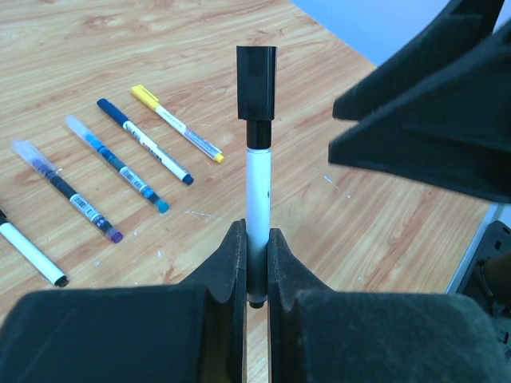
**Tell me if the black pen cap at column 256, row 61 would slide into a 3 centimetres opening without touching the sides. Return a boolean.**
true

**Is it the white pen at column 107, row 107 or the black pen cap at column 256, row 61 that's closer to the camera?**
the black pen cap

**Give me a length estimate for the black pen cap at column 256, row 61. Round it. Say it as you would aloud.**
two centimetres

